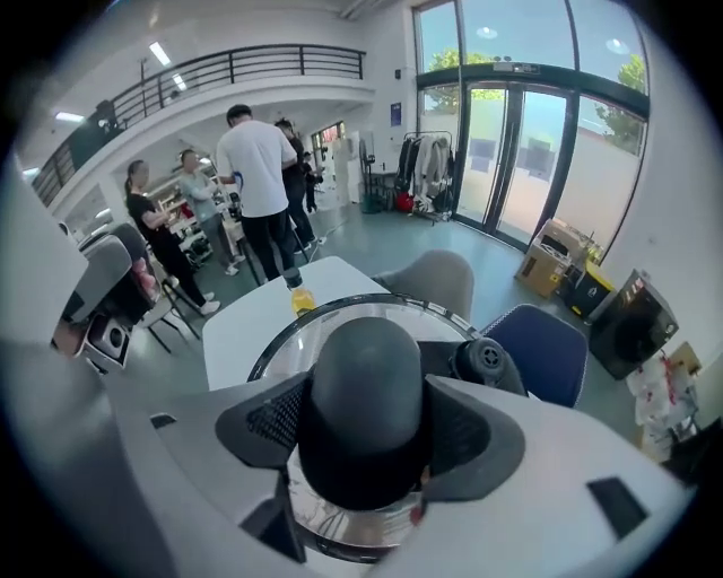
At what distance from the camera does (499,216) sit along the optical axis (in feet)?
8.765

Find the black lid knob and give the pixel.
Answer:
(366, 383)

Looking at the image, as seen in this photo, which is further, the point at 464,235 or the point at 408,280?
the point at 464,235

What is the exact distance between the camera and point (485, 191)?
2688mm

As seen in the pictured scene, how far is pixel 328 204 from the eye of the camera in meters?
5.000

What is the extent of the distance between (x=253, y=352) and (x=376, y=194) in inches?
191.48

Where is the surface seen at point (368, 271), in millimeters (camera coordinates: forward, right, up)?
(2336, 105, 293)

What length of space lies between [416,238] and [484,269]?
1288 mm

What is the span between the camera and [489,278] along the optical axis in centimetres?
208.7

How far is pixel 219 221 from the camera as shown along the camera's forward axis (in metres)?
2.094

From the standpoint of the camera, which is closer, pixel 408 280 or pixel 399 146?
pixel 408 280

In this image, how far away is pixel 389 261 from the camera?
249.5 cm

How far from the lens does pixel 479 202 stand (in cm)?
291.3

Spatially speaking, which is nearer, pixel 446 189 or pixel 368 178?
pixel 446 189

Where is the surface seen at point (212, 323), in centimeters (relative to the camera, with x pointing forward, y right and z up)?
(64.0, -69.1, -14.4)

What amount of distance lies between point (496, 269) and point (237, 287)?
402.4 cm

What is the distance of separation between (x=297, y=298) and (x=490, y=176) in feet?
13.269

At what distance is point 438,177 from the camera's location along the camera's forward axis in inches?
109.37
